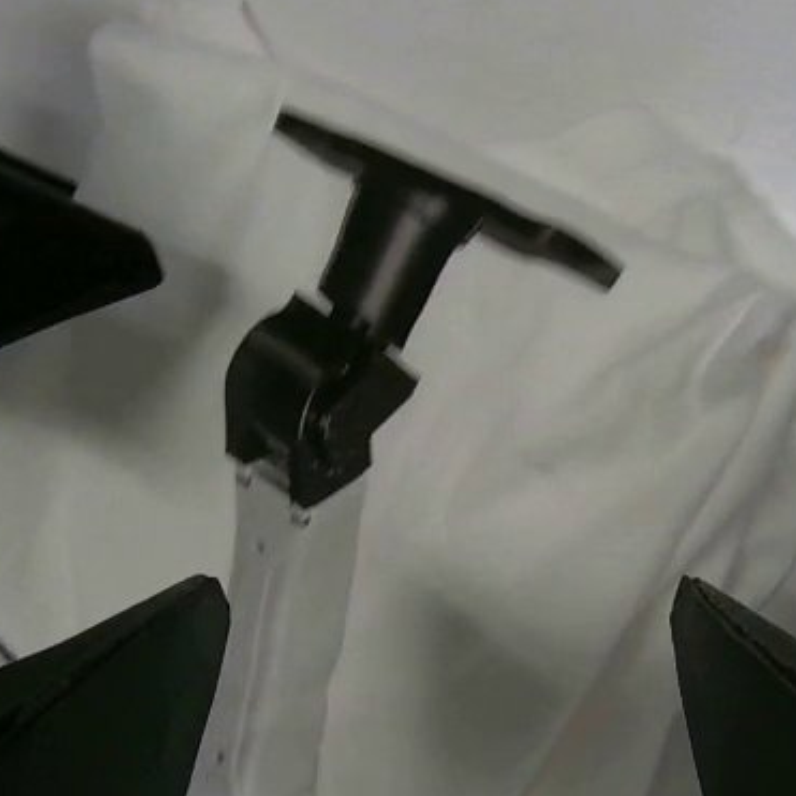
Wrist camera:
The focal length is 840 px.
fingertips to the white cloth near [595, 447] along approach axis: 6 centimeters
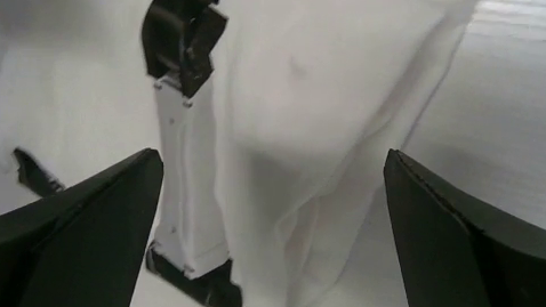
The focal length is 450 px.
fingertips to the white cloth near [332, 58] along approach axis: 6 centimeters
